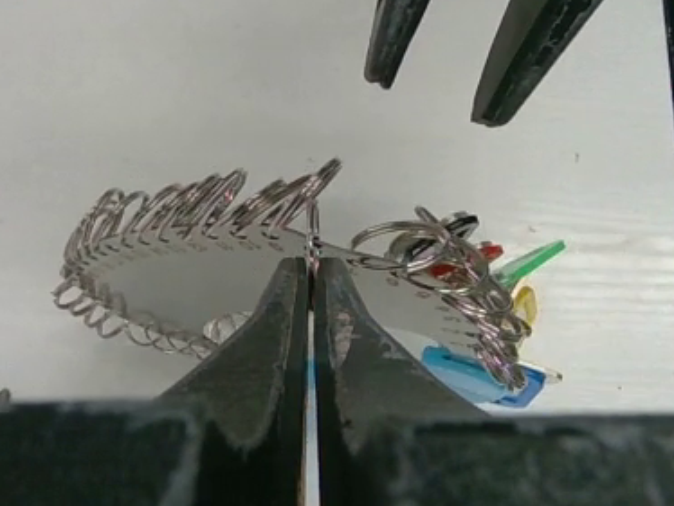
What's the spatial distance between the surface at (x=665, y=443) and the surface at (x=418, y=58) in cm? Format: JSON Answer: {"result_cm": 30.3}
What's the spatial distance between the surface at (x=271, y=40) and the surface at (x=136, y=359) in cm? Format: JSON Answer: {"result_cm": 15.5}
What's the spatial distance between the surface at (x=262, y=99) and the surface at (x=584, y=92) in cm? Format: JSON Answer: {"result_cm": 14.6}
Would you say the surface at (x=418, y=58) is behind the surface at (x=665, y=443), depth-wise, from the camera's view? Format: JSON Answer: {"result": true}
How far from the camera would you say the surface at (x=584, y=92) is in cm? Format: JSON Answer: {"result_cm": 31.4}
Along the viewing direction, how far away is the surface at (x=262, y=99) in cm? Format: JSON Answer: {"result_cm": 31.6}
